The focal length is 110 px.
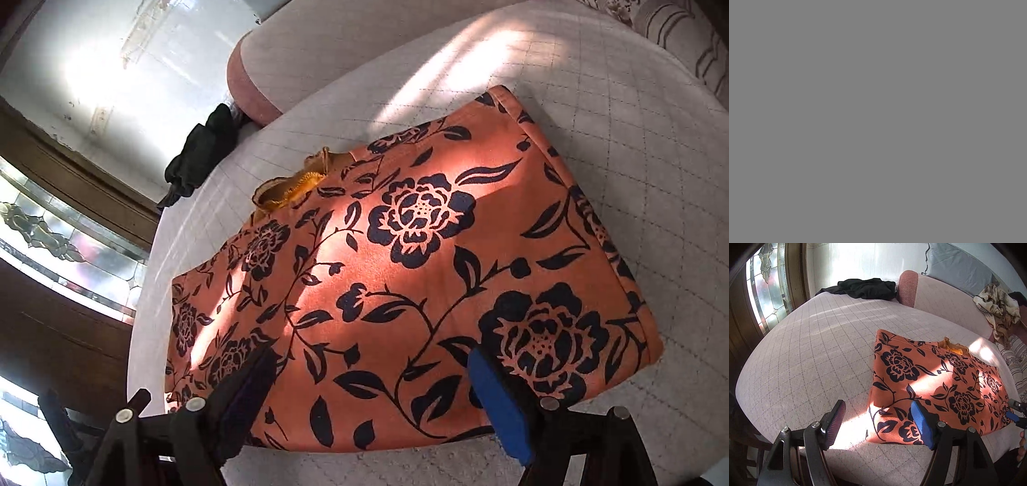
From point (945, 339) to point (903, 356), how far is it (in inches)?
6.84

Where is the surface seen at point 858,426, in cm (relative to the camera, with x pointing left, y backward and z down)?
(3.0, -16.1, 8.5)

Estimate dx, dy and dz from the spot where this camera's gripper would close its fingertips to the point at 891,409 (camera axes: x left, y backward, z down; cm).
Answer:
(-2.0, -2.6, 1.9)

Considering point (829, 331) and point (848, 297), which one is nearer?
point (829, 331)

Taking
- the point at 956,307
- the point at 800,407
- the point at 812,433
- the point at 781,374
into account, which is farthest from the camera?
the point at 956,307

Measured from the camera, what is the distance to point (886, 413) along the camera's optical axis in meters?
0.151

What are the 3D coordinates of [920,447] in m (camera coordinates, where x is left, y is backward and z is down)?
(-0.069, -0.147, 0.124)

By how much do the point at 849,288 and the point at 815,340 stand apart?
440mm

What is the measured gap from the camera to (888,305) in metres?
0.475

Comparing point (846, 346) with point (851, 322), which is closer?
point (846, 346)

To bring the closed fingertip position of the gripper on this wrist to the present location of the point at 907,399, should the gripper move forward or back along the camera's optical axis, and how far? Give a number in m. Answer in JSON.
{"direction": "forward", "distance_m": 0.041}

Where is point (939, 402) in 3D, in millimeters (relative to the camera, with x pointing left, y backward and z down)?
(-105, -170, 53)

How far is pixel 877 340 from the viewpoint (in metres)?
0.242

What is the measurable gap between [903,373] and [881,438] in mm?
117

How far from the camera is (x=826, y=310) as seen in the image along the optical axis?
403mm

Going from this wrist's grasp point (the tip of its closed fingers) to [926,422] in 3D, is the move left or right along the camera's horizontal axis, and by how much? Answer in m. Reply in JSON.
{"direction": "right", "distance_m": 0.038}

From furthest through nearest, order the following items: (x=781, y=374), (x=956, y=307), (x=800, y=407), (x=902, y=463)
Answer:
(x=956, y=307)
(x=781, y=374)
(x=800, y=407)
(x=902, y=463)

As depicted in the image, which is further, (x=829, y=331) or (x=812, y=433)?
(x=829, y=331)

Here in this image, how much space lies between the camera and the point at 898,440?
0.139m

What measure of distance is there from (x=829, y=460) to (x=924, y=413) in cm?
15.4

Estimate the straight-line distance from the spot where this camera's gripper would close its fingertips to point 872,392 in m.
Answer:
0.039

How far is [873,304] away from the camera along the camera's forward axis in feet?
1.489

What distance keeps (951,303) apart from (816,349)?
0.705m

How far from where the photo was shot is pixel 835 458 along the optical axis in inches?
5.01

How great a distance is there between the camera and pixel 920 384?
19.5cm

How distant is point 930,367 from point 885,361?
0.322 feet

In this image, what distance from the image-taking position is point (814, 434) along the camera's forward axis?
60 mm
